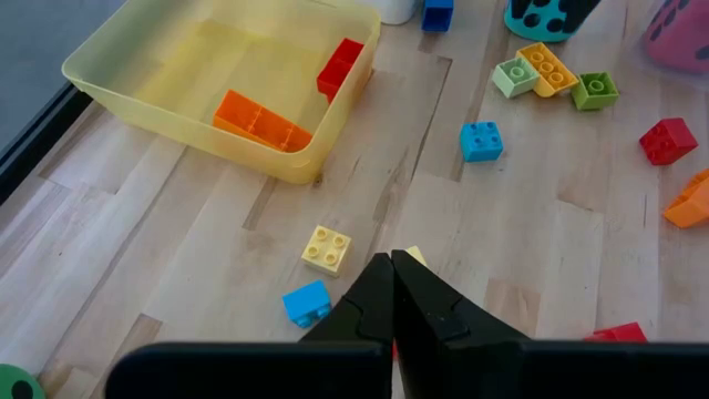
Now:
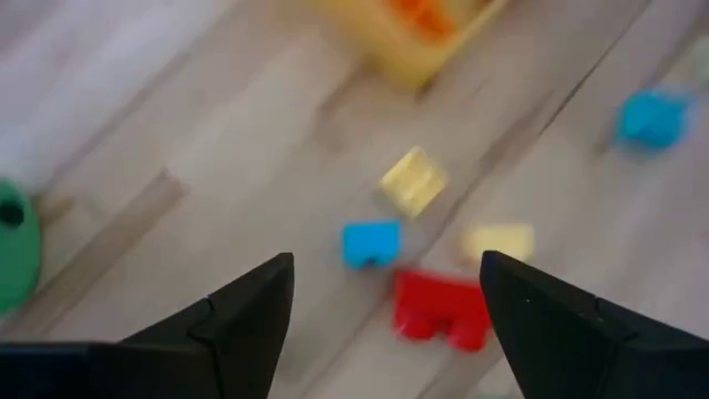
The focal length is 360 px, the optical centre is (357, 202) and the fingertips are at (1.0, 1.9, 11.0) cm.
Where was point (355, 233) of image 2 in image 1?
[289, 298]
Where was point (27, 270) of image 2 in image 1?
out of view
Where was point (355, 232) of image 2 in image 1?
[288, 297]
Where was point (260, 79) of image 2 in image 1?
[197, 220]
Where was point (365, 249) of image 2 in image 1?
[303, 309]
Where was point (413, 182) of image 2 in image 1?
[325, 249]
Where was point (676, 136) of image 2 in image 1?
[501, 148]
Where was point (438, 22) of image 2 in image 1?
[303, 137]
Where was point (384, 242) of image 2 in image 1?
[317, 298]
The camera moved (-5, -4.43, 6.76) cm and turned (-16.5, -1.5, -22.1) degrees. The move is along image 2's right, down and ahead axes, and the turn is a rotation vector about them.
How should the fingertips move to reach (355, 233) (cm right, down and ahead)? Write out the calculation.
Match in image 1: (289, 298)
Lens distortion: small
Without the rotation = (289, 298) rotated by (16.5, 1.5, 22.1) degrees = (289, 165)
Shift in y = 165 - 233 = -68 px
Pixels from centre = 165 - 202 = -37 px
Depth = (focal length * move down - pixels from centre * move ahead) / shift = (360 * (-4.43) - (-37) * 6.76) / (-68) = (-1594.8 - (-250.12)) / (-68) = -1344.68 / (-68) = 19.8 cm
Right of the camera = (x - centre x) * depth / focal length = (355 - 357) * 19.8 / 360 = -0.1 cm
Down from the camera = (y - centre y) * depth / focal length = (233 - 202) * 19.8 / 360 = 1.7 cm
Offset = (right, down, depth) - fingertips = (-0.1, 1.7, 19.8) - (1.0, 1.9, 11.0) = (-1.1, -0.2, 8.8) cm
Would the fingertips close on that exact spot? no
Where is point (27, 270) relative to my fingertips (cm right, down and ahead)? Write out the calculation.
Match in image 1: out of view, so can't triangulate
Depth: about 21.1 cm
Right of the camera: about -19.6 cm
Down from the camera: about 4.0 cm
Offset = (right, down, depth) - fingertips = (-19.6, 4.0, 21.1) - (1.0, 1.9, 11.0) = (-20.6, 2.1, 10.1) cm
Would the fingertips close on that exact spot? no
